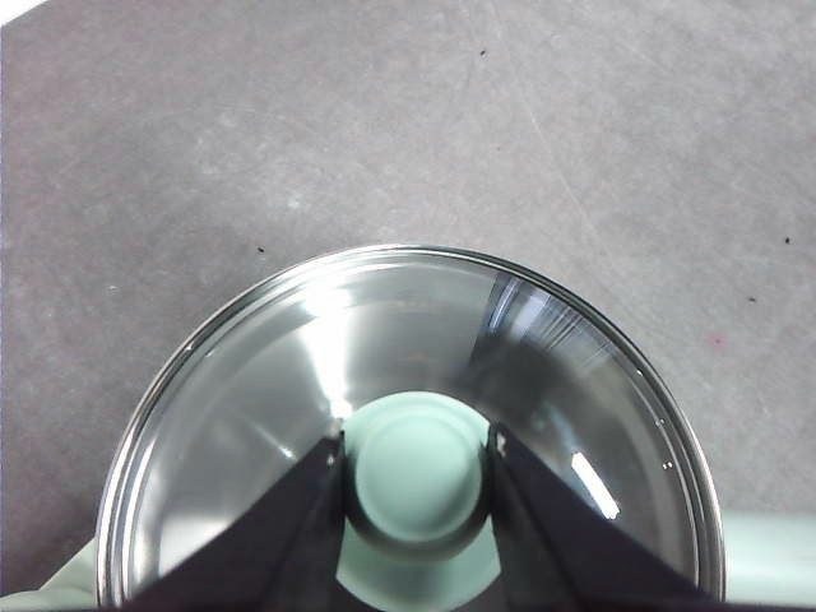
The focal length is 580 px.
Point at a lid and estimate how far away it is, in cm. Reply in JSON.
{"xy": [466, 332], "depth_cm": 18.2}
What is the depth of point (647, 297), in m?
0.343
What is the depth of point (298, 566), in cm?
8.4
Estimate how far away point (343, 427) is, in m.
0.120
